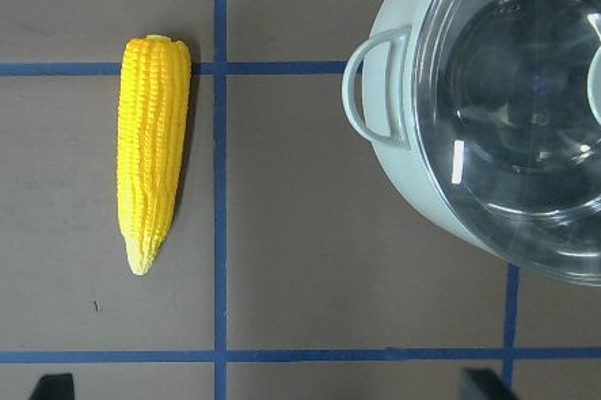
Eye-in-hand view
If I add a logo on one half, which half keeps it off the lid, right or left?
left
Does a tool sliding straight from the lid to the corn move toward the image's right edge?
no
